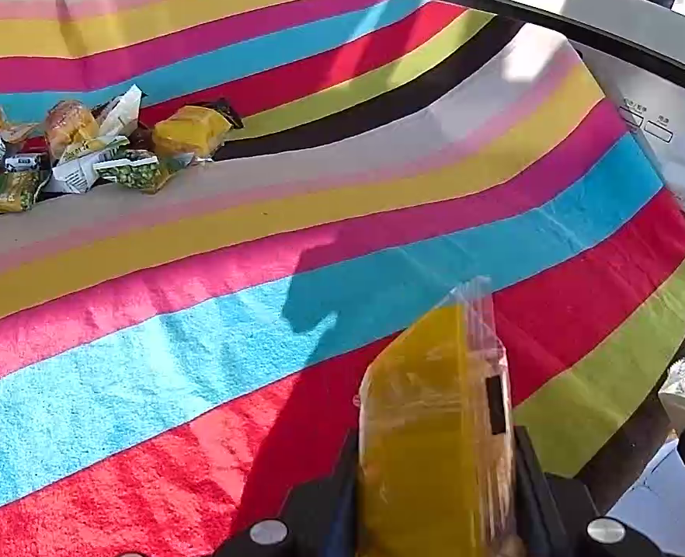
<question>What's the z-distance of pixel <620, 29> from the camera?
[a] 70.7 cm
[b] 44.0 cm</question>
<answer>[b]</answer>
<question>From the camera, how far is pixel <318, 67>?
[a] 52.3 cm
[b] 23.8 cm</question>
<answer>[a]</answer>
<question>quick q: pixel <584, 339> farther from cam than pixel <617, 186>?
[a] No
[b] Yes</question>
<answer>[a]</answer>
